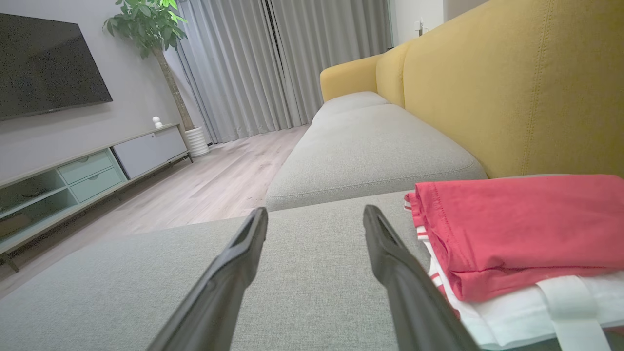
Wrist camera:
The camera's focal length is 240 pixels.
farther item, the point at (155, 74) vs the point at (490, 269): the point at (155, 74)
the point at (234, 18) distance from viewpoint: 10.3 feet
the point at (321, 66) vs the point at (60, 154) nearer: the point at (60, 154)
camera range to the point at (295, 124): 12.1 feet
